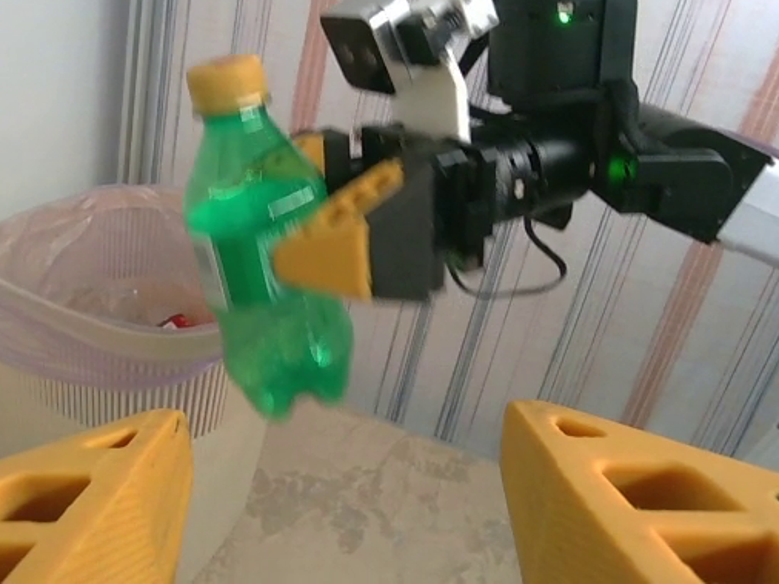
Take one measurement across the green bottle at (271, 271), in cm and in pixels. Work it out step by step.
Real size ≈ 14.3 cm
Opposite edges: (218, 59), (302, 392)
Size in the image = √((302 - 218)² + (392 - 59)²) = 343 px
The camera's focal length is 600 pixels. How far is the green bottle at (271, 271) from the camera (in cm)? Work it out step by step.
Depth = focal length × real size / size in the image = 600 × 14.3 / 343 = 25.0 cm
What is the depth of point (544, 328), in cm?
78.9
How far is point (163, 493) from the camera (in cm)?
8.2
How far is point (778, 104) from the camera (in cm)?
64.1
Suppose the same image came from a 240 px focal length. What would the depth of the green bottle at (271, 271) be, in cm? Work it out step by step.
Depth = focal length × real size / size in the image = 240 × 14.3 / 343 = 10.0 cm
